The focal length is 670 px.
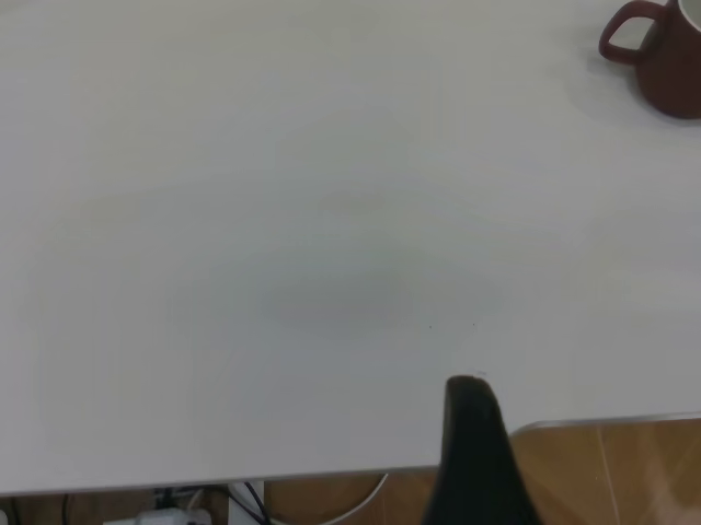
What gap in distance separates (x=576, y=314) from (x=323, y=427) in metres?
0.197

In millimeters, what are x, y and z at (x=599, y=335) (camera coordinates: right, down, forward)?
(170, 46, 476)

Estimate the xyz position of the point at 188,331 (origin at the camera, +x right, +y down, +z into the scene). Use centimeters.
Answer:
(-12.1, 4.4, 48.0)

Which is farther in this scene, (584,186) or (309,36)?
(309,36)

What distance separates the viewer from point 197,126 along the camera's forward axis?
1.813 feet

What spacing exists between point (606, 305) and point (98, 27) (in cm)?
48.5

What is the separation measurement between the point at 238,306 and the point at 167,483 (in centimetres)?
12.8

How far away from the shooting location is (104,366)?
47.1 centimetres

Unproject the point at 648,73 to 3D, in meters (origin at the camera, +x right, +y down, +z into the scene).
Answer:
(0.229, -0.156, 0.534)

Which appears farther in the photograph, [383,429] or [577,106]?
[577,106]

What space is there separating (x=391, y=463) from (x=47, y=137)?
376 millimetres

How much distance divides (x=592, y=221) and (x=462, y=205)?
0.321 ft

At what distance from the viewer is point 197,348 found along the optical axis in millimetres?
475

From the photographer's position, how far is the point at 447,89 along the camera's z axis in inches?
22.27

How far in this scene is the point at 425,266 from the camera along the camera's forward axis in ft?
1.638

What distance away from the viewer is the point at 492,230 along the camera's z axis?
0.511 meters

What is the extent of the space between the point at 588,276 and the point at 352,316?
0.176 meters

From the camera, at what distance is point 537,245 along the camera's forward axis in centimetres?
50.5

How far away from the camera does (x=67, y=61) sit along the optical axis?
1.909 ft

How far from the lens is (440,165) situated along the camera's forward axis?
1.756ft

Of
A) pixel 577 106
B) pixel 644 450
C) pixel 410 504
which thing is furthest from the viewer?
pixel 644 450

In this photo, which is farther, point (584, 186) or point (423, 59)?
point (423, 59)

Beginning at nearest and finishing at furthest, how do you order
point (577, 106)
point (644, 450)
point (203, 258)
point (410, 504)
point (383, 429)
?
1. point (410, 504)
2. point (383, 429)
3. point (203, 258)
4. point (577, 106)
5. point (644, 450)
